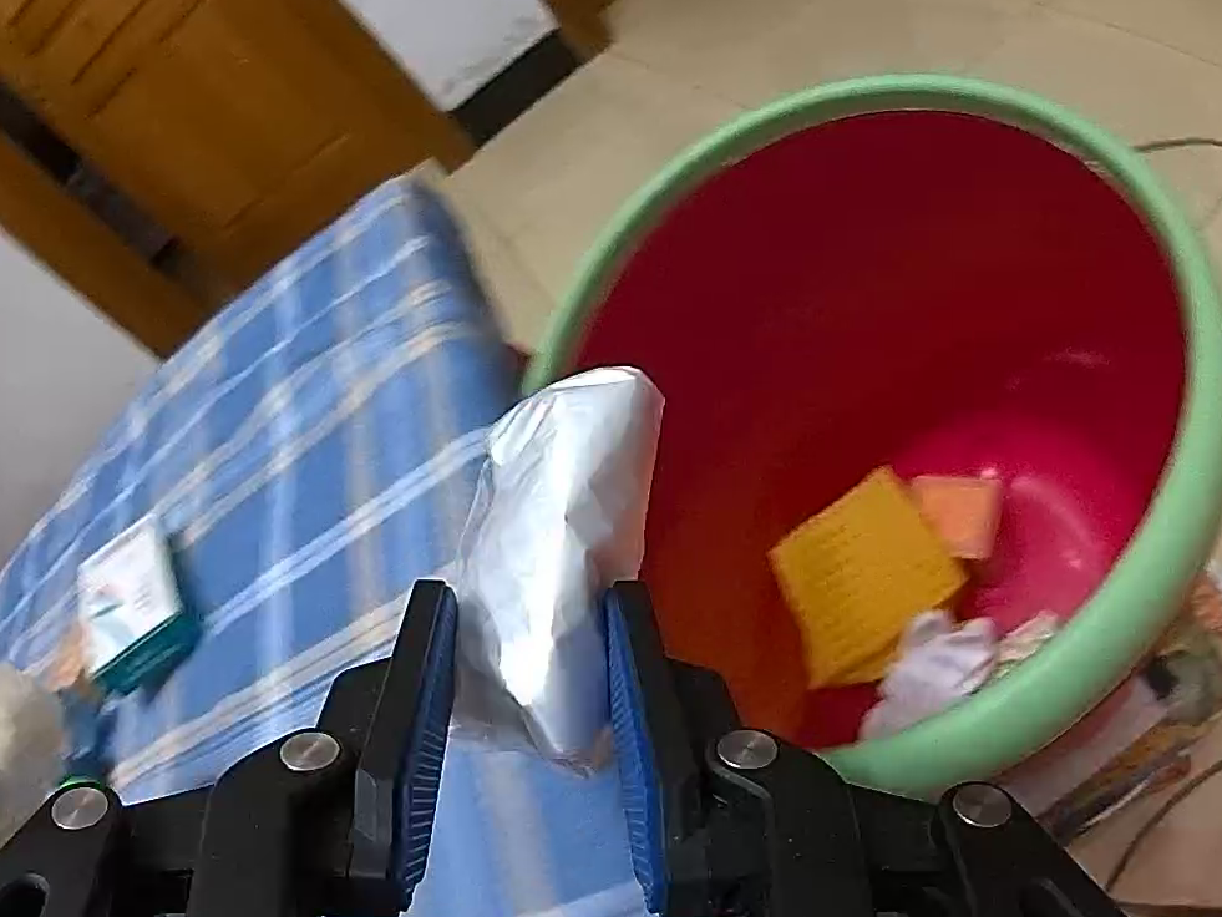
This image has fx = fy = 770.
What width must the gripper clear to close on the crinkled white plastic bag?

Roughly 30 millimetres

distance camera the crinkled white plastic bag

Roughly 115 millimetres

